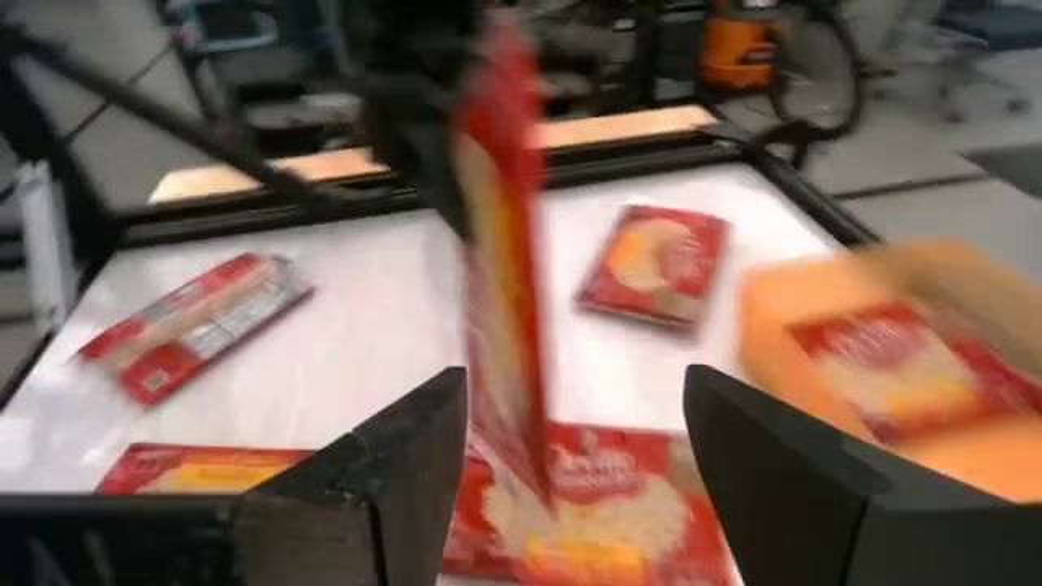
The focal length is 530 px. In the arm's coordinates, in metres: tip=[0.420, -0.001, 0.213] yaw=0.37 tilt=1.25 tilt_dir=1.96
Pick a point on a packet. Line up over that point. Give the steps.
Packet: at (153, 350)
Spot straight below the gripper: below the image
Error right in the image ≈ -0.312 m
Error up in the image ≈ 0.212 m
Image right, in the arm's axes = (cos(yaw), sin(yaw)) = (cos(0.37), sin(0.37)) = (0.932, 0.362)
Image up, in the arm's axes = (-sin(yaw), cos(yaw)) = (-0.362, 0.932)
Move = error right × image right + error up × image up = -0.312 × (0.932, 0.362) + 0.212 × (-0.362, 0.932) = (-0.368, 0.085) m
Goal = tip + move = (0.420, -0.001) + (-0.368, 0.085) = (0.052, 0.084) m
Distance to move = √((-0.368)² + 0.085²) = 0.378 m
Lined up before the move (within 0.02 m)? 0.378 ≥ 0.02, so no
